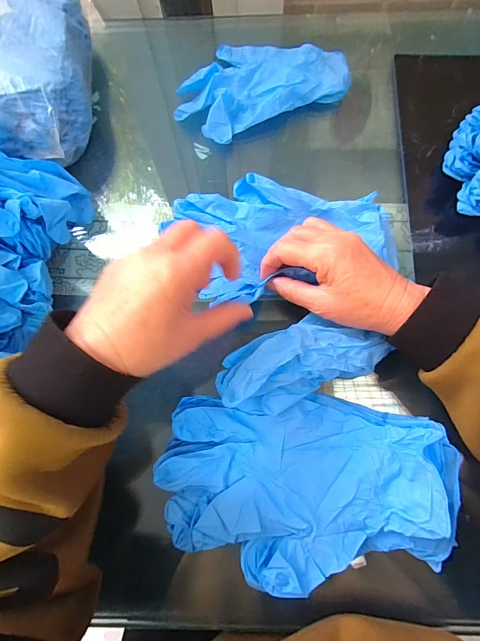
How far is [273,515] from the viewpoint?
247 millimetres

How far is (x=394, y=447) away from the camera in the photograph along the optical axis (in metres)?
0.250

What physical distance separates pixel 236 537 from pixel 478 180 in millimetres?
406

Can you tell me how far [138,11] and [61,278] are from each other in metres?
0.452

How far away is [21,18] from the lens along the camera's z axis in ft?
1.122

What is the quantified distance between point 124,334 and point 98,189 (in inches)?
12.51

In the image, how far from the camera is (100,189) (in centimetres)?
42.7

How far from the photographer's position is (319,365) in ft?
0.856

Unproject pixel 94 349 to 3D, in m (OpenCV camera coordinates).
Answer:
(-0.087, 0.017, 0.187)

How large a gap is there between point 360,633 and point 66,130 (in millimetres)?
530

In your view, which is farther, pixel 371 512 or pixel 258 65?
pixel 258 65

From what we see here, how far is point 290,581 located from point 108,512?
18.1cm

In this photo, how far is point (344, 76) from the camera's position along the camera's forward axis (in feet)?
1.232

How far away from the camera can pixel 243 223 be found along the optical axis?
0.329 metres

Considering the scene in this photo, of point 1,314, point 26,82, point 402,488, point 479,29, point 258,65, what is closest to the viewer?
point 402,488

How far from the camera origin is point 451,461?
0.806 feet

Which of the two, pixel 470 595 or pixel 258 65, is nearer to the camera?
pixel 470 595

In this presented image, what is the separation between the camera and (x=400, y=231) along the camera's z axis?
35.6 cm

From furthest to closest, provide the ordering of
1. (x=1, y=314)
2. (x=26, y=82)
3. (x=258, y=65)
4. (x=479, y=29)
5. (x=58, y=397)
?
(x=479, y=29) → (x=258, y=65) → (x=26, y=82) → (x=1, y=314) → (x=58, y=397)

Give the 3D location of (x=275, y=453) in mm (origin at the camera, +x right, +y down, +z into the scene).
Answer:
(30, 110, 261)

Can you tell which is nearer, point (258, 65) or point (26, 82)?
point (26, 82)

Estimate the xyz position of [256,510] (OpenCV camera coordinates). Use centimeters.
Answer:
(1.3, 15.1, 25.0)

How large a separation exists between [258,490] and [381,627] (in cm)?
12.7
